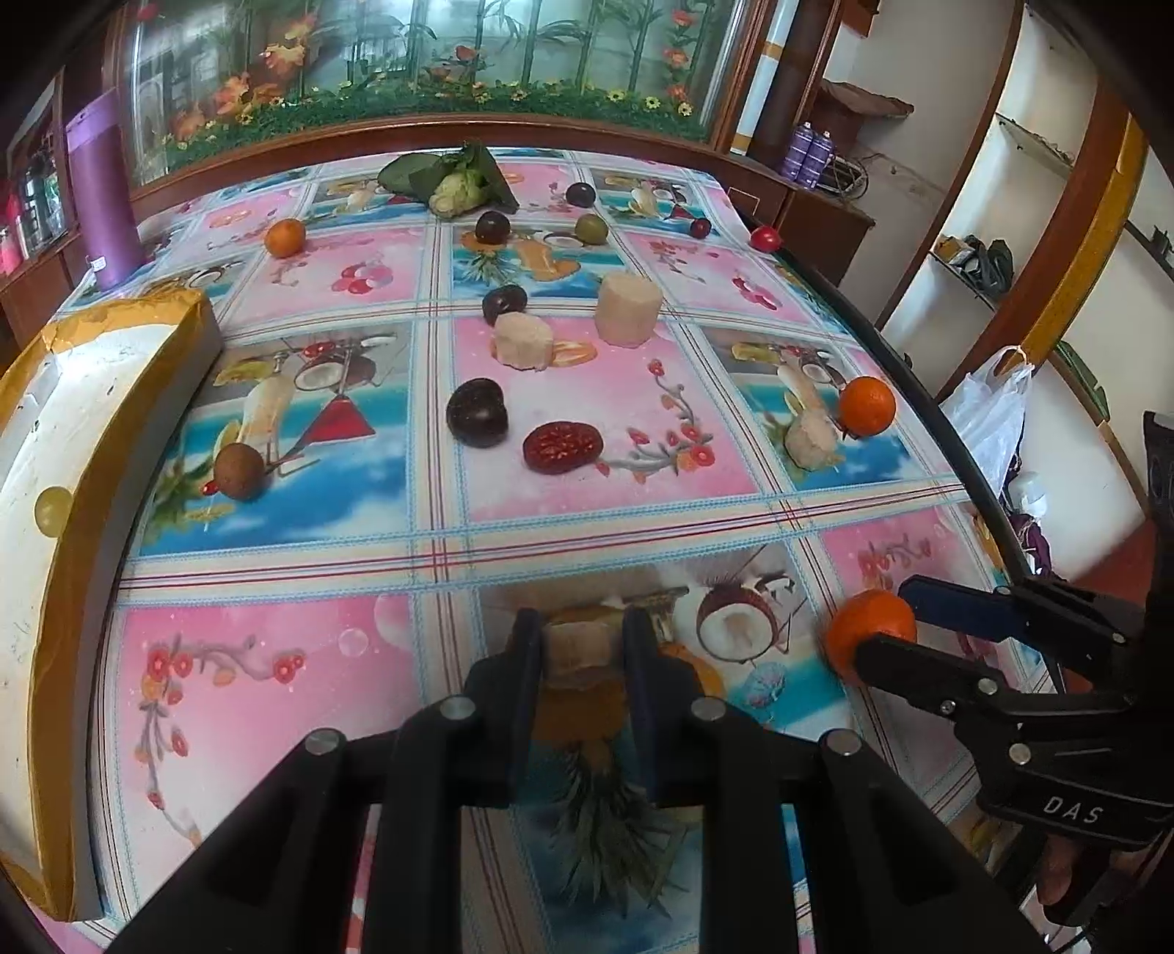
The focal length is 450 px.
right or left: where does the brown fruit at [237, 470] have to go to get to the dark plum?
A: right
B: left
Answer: A
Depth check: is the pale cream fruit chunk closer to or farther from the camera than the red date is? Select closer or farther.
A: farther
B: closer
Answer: B
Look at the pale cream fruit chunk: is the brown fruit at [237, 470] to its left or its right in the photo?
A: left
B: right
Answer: A
